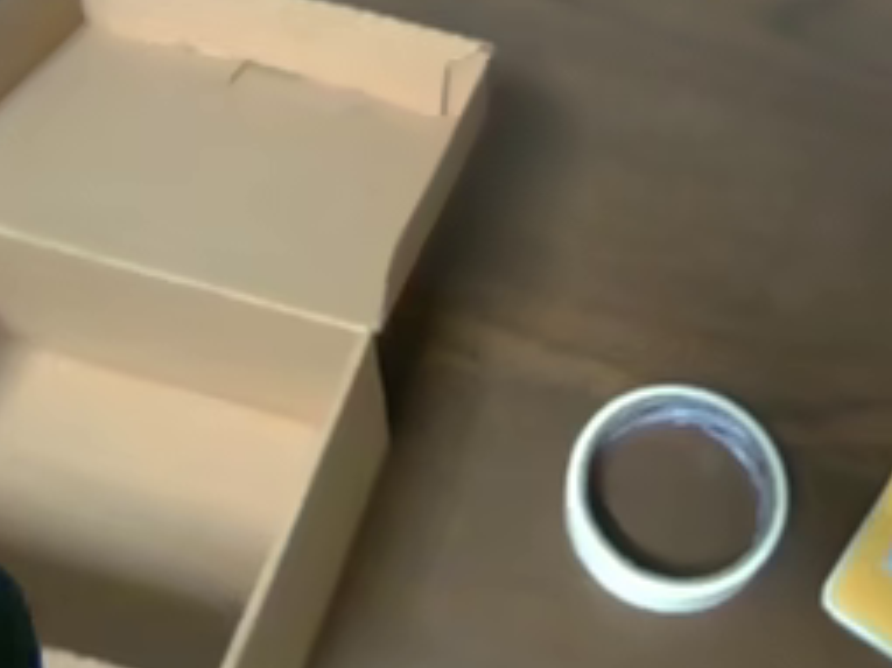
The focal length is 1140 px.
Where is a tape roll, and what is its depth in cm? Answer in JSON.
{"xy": [694, 410], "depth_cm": 49.1}
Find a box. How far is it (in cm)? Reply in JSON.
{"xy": [71, 400], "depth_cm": 49.0}
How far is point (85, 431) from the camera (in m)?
0.48
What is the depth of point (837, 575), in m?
0.46
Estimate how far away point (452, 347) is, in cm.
51.8
